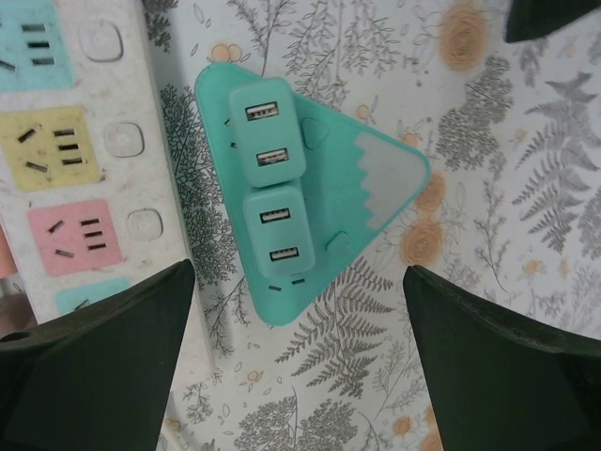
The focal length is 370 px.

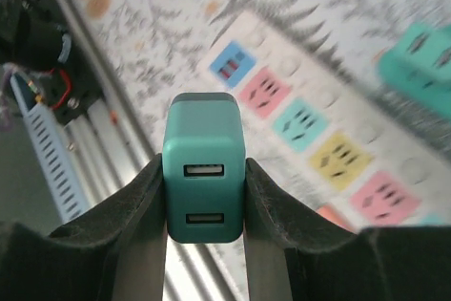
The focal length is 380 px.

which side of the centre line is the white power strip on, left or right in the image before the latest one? left
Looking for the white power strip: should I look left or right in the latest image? right
